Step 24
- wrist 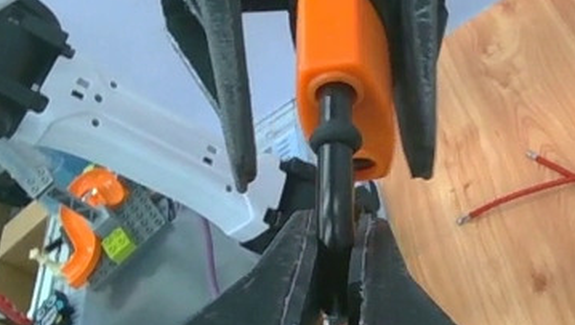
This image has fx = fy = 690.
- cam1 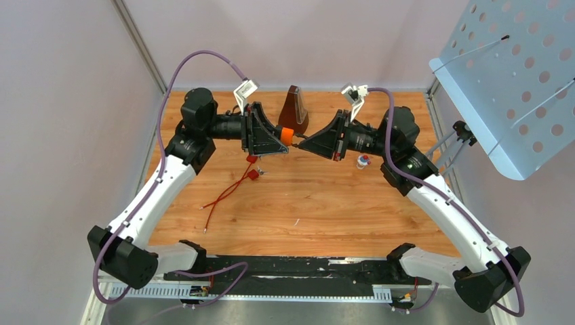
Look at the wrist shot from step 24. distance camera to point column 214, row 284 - 79.9 cm
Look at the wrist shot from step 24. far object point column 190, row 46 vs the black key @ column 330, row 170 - Point column 190, row 46
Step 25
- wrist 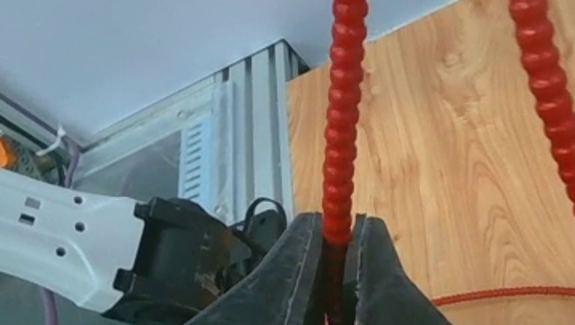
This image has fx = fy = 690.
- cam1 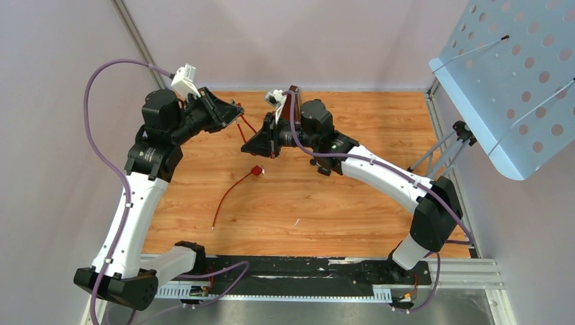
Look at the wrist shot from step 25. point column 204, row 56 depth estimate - 74.6 cm
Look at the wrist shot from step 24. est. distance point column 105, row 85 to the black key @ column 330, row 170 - 41.4 cm
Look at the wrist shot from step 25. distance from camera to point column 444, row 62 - 58.6 cm
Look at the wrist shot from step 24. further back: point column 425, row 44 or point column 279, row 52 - Point column 279, row 52
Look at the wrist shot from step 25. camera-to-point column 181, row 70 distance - 76.3 cm
